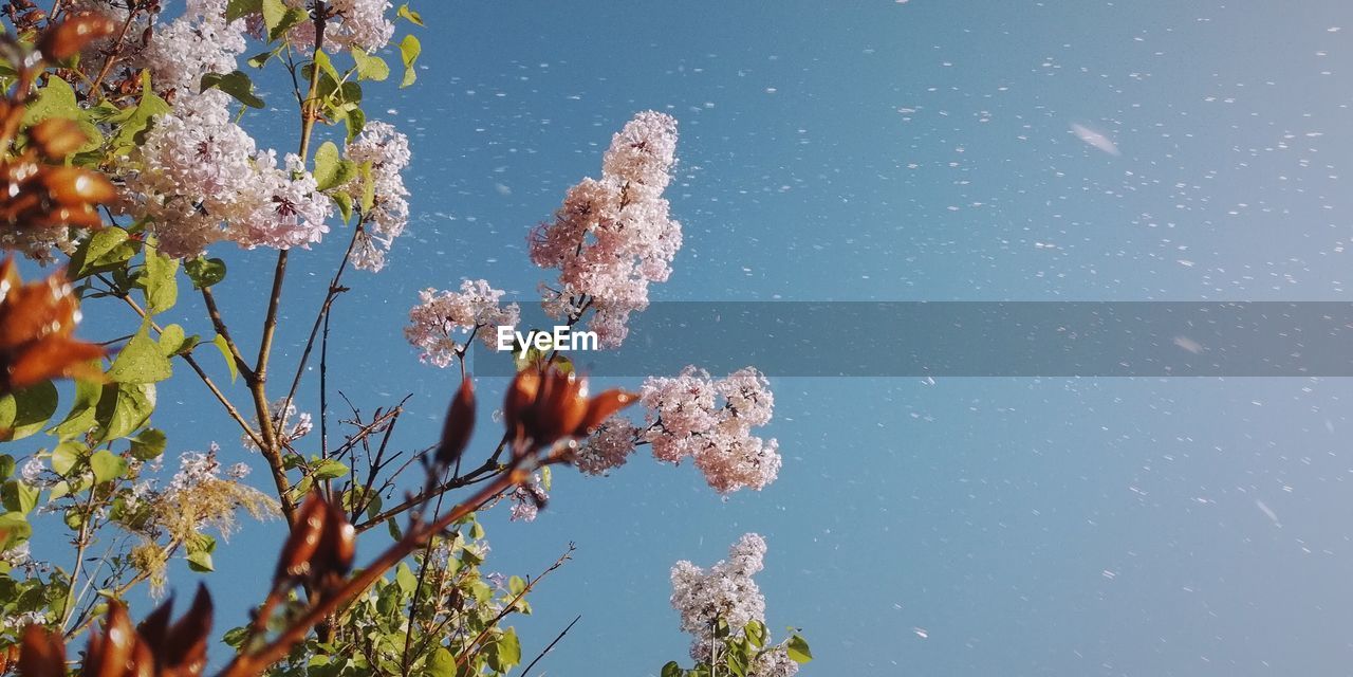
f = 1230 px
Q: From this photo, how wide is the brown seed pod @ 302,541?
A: A grasp on the brown seed pod @ 302,541 requires a jaw opening of about 5 millimeters.
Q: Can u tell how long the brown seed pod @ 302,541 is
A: The longest measurement of the brown seed pod @ 302,541 is around 15 millimeters.
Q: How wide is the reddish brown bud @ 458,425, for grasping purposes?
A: For the reddish brown bud @ 458,425, the width is 5 millimeters.
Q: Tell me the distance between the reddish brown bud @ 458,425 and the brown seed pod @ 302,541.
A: The actual distance between the reddish brown bud @ 458,425 and the brown seed pod @ 302,541 is close to 30 millimeters.
